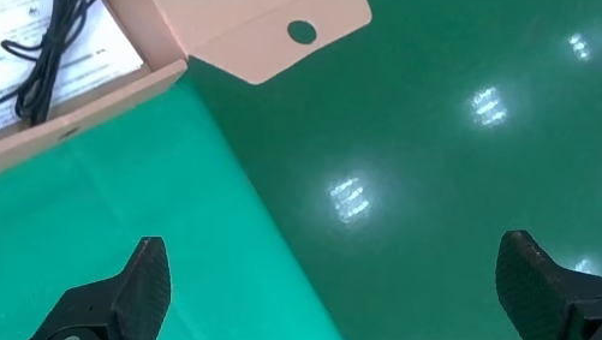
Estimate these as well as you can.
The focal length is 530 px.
Q: Find the depth of point <201, 109>. Use centimetres.
A: 42.8 cm
Q: Which is farther from the spot the photo was taken from, point <185, 305> or point <495, 207>?
A: Point <495, 207>
Q: Checking: how far is point <238, 17> from point <185, 305> (centimetres)?
A: 21.9 cm
Q: From the camera's point of view, is point <560, 215> or point <238, 17> farther away?
A: Point <560, 215>
Q: If I drew a straight line from point <201, 109> to point <75, 326>, how long would it be (centimetres)?
A: 33.7 cm
Q: In terms of depth, which comes first from the camera: point <75, 326> or point <600, 22>?
A: Point <75, 326>
